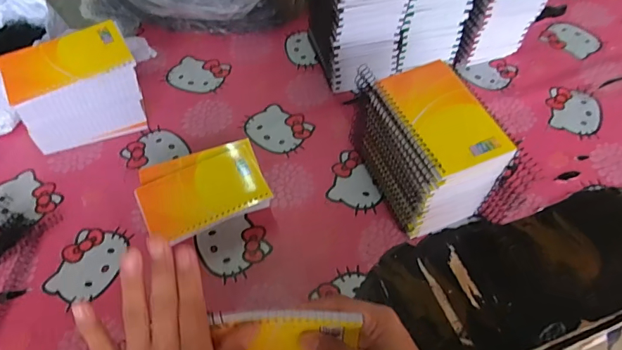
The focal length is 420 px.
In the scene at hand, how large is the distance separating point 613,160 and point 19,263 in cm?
71.3

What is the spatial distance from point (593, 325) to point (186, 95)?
1.841ft

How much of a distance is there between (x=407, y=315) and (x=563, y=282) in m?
0.18

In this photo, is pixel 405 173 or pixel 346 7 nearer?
pixel 405 173

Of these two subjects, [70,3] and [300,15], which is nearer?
[300,15]

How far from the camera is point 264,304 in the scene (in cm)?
43.6

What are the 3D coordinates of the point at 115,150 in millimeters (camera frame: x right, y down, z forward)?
(-253, -32, 549)

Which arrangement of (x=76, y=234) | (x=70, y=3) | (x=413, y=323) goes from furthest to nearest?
(x=70, y=3) > (x=76, y=234) > (x=413, y=323)

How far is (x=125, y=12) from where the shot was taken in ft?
2.23

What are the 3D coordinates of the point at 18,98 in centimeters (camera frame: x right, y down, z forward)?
(-30.9, -8.1, 44.8)

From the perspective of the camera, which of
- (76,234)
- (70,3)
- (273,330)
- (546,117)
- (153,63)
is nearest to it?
(273,330)

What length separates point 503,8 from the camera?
1.803 feet

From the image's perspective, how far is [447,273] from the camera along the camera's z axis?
45.8 cm

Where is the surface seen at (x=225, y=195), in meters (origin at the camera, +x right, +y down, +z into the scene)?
(-0.093, 0.022, 0.461)

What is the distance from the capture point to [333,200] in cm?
50.7

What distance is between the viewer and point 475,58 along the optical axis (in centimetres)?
62.7

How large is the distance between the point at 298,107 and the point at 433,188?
0.26 metres

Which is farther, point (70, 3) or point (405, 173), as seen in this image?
point (70, 3)

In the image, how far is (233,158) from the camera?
1.596 feet

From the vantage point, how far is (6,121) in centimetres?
55.1

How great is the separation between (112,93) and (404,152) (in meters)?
0.34

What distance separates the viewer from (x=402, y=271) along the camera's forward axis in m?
0.46

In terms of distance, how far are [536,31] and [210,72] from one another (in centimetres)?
51.3
